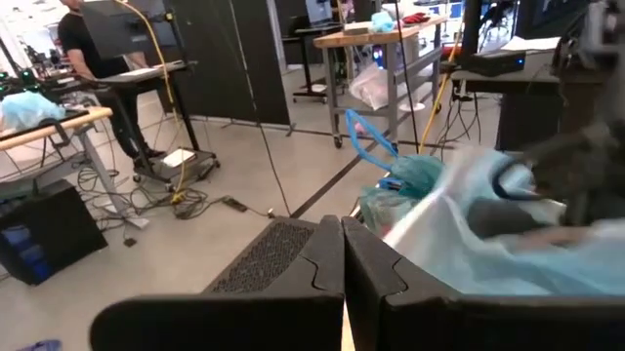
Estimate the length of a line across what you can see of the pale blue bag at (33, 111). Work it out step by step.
Physical size ≈ 19.1 cm
Endpoints: (29, 92), (36, 126)
Size in the image = √((36 − 29)² + (126 − 92)²) = 35 px
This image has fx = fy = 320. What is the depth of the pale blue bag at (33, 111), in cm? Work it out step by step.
Depth = focal length × physical size / size in the image = 320 × 19.1 / 35 = 174.6 cm
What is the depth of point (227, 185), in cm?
273.8
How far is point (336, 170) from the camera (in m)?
2.708
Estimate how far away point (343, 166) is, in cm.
274.6
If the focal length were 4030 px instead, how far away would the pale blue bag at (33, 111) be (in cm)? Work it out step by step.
Depth = focal length × physical size / size in the image = 4030 × 19.1 / 35 = 2199.2 cm
